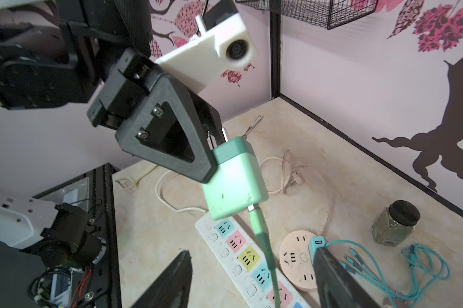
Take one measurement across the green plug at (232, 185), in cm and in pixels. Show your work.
True span ≈ 4.5 cm
Edge pixels: (218, 146), (242, 210)
Apparent span = √((242 − 218)² + (210 − 146)²) = 68 px
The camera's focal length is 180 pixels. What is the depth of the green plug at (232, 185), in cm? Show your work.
Depth = focal length × true span / apparent span = 180 × 4.5 / 68 = 11.9 cm
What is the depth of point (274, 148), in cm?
61.7
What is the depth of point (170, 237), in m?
0.448
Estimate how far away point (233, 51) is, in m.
0.162
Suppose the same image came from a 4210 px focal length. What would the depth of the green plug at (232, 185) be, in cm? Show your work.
Depth = focal length × true span / apparent span = 4210 × 4.5 / 68 = 278.6 cm
